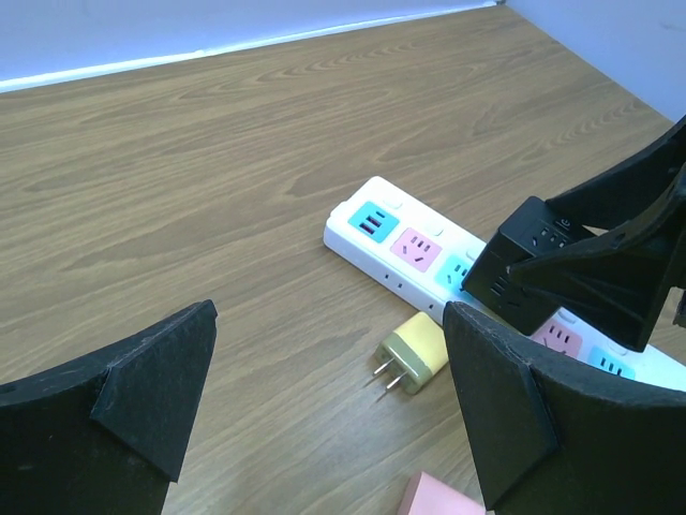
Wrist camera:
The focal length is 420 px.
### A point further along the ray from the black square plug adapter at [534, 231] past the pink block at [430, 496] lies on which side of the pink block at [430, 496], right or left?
left

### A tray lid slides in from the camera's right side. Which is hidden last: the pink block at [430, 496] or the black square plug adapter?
the pink block

